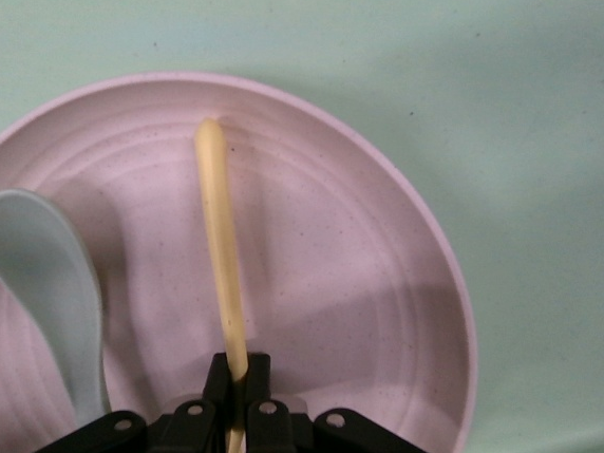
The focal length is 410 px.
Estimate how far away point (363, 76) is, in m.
0.145
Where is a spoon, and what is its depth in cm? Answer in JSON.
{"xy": [35, 250], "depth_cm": 14.9}
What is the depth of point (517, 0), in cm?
13.6
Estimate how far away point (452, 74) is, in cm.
14.2
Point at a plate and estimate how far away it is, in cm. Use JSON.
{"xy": [356, 303], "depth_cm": 15.7}
